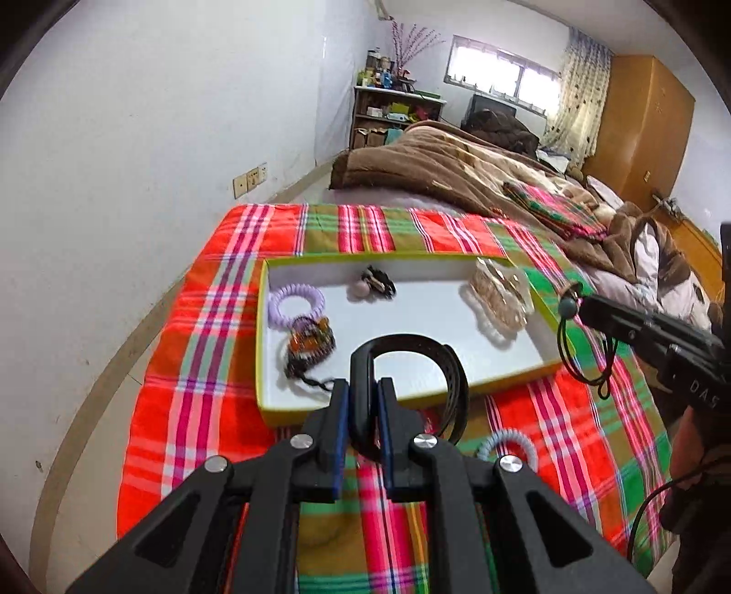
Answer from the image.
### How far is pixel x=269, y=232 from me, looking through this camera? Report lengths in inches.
12.8 inches, roughly.

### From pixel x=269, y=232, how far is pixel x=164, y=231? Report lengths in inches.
Close to 25.6 inches.

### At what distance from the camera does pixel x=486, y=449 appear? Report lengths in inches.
It's about 6.8 inches away.

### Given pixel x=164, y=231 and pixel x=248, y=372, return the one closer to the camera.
It's pixel x=248, y=372.

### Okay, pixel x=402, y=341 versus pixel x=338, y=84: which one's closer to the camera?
Looks like pixel x=402, y=341.

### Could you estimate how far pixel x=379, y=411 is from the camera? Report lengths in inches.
Pixel x=379, y=411 sits about 3.9 inches away.

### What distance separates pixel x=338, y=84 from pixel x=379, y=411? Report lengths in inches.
Roughly 81.9 inches.

